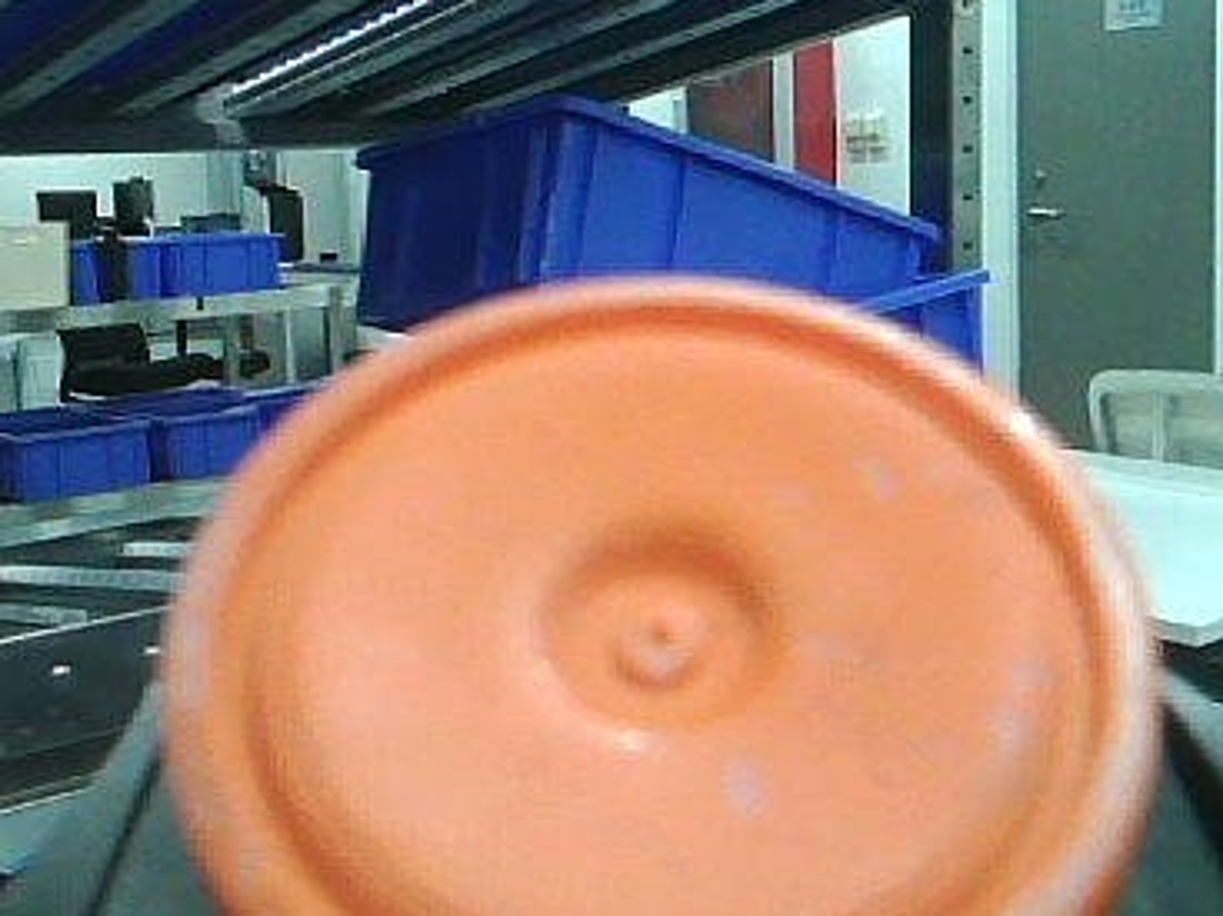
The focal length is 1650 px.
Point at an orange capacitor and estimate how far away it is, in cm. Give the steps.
Location: (664, 667)
Edges: (168, 736), (1154, 736)
Span in the image = 1154 - 168 = 986 px
Real span: about 4.7 cm
Distance from the camera = focal length * real span / span in the image = 1650 * 4.7 / 986 = 7.9 cm
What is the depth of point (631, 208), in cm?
140.0
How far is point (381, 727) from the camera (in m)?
0.077
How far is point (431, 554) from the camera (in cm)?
8.3
